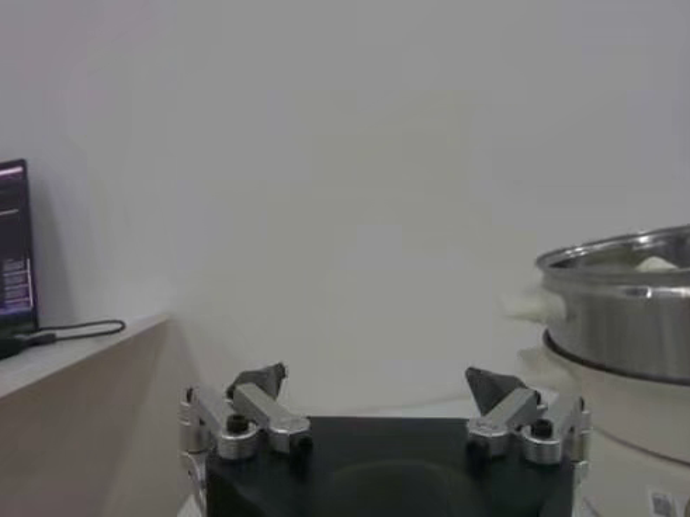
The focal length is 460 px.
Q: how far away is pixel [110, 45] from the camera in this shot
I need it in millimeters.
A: Approximately 704 mm.
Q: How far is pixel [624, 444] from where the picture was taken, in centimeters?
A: Approximately 32.4 cm.
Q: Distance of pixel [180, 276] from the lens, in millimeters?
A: I'd estimate 706 mm.
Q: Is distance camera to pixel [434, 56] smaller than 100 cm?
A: Yep
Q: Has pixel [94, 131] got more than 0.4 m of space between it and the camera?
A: Yep
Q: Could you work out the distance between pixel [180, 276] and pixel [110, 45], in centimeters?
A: Around 36.3 cm, point to point.
